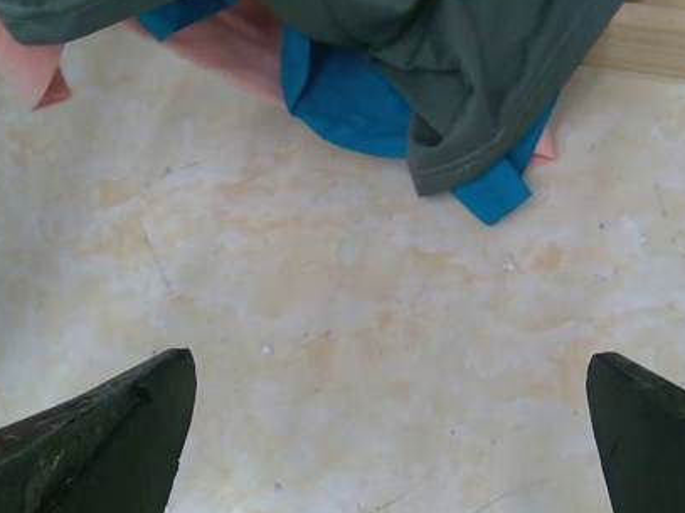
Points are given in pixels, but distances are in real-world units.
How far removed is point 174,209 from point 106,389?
0.415 meters

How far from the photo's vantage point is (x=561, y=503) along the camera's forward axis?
1.164 ft

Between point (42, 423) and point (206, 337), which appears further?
point (206, 337)

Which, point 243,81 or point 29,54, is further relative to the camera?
point 243,81

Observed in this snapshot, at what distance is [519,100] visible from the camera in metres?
0.399

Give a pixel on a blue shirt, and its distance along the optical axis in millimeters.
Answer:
[359, 98], 440 millimeters

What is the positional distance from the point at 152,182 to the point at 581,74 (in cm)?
33.7

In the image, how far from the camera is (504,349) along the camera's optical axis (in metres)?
0.398

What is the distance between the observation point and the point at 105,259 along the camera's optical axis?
53.2 centimetres

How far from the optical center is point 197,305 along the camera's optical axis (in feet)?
1.597

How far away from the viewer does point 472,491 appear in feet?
1.228

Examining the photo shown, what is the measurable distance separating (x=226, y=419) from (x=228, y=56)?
0.233 m

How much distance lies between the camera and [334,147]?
19.51 inches

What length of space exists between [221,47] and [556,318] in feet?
0.853

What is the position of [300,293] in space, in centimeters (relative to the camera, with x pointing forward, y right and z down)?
(46.1, -2.8, 2.6)

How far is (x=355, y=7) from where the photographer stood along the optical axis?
0.382 metres

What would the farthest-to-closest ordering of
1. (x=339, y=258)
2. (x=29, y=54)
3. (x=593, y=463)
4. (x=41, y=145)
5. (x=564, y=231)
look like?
(x=41, y=145) > (x=339, y=258) > (x=564, y=231) > (x=593, y=463) > (x=29, y=54)

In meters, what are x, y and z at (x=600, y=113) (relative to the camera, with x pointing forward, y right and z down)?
(0.430, 0.173, -0.096)
